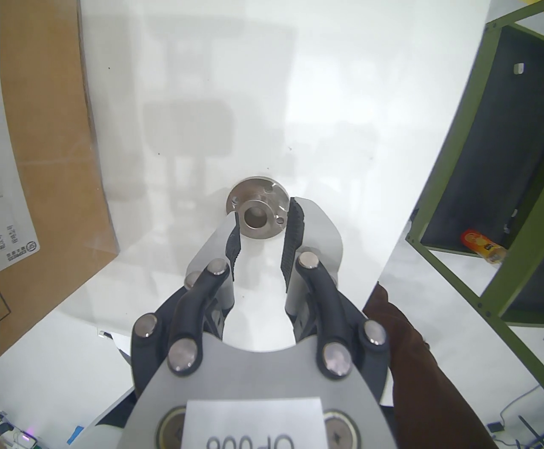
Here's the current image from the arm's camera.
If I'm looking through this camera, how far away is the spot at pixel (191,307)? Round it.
7 cm
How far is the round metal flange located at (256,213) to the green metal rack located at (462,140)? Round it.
71 cm
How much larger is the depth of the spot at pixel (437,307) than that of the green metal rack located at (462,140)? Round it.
43 cm
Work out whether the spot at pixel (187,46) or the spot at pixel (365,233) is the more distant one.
The spot at pixel (365,233)
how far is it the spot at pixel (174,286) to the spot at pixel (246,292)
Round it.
8 cm
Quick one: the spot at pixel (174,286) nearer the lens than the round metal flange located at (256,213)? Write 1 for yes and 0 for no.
0
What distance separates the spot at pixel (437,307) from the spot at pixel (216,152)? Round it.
126 cm
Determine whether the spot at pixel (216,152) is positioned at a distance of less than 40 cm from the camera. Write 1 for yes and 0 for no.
1
